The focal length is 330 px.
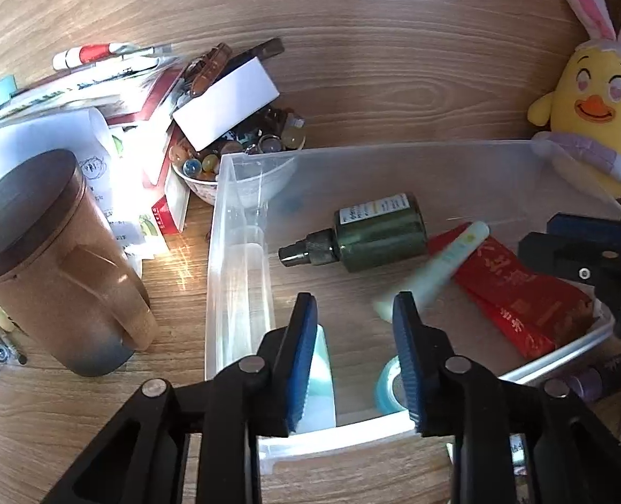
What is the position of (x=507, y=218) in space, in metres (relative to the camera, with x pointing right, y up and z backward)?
(0.170, 0.026, -0.248)

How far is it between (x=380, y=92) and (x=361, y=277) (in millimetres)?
186

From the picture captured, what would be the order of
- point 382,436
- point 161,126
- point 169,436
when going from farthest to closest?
point 161,126
point 382,436
point 169,436

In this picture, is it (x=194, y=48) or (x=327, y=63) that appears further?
(x=327, y=63)

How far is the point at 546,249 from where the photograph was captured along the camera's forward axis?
0.120m

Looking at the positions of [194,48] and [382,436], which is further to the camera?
[194,48]

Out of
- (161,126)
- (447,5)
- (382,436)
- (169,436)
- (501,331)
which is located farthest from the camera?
(447,5)

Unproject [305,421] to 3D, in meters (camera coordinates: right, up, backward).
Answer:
(-0.005, -0.083, -0.145)

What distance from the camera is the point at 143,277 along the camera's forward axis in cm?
22.7

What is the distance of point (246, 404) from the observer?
69 mm

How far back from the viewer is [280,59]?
9.90 inches

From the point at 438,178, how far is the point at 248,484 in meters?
0.220

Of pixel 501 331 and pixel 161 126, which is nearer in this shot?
pixel 501 331

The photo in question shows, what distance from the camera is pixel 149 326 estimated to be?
141 millimetres

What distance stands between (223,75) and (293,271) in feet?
0.468

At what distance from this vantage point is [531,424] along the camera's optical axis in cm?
5.8

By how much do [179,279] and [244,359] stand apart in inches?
6.34

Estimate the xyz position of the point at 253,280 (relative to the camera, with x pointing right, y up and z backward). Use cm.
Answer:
(-3.6, -1.8, -20.4)

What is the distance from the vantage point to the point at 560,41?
0.787ft

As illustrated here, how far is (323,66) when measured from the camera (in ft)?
0.858

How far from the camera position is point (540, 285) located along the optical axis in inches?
6.79

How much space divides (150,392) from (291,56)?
10.75 inches

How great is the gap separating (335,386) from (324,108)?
0.792 feet
